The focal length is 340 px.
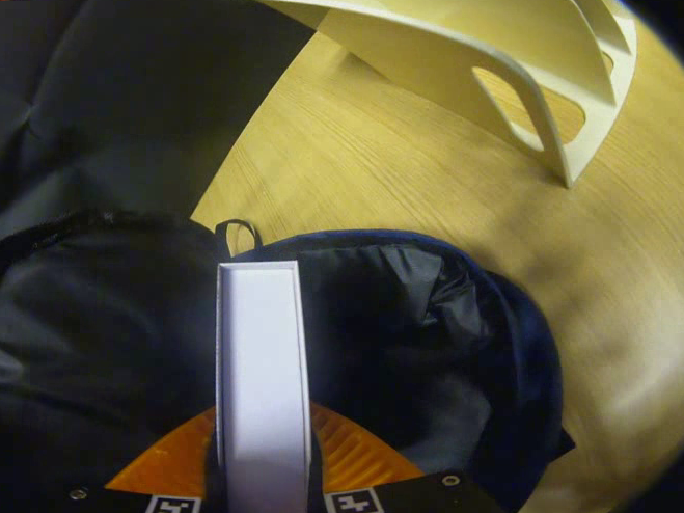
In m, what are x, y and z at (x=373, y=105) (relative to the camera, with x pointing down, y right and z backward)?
(-0.182, 0.044, -0.323)

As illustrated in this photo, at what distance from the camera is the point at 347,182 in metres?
0.334

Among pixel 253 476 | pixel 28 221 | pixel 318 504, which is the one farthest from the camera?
pixel 28 221

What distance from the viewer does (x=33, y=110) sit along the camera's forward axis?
0.218 meters

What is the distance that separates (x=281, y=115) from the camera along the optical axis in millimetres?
423

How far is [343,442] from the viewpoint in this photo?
10.1 centimetres

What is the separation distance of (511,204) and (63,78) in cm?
46.6

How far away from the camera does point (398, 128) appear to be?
300 mm

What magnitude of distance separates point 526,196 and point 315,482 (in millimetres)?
238

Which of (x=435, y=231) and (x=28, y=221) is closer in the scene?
(x=435, y=231)

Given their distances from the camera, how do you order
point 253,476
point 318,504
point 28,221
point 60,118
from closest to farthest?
point 318,504 < point 253,476 < point 60,118 < point 28,221

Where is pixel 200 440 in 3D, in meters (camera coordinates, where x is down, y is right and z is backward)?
(0.077, -0.047, -0.095)

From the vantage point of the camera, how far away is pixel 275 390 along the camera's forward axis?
99 millimetres

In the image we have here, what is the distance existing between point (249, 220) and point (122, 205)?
8.77 inches

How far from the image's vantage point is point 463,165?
0.255 metres

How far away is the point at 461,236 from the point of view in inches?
9.83

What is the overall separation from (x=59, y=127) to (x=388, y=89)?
0.393 m

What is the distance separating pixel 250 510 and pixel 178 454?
0.034 metres

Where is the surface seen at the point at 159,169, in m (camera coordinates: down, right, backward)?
(-0.157, -0.271, -0.433)

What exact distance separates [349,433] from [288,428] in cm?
2.7

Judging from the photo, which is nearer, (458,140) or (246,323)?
(246,323)

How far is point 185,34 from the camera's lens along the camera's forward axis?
0.281 metres
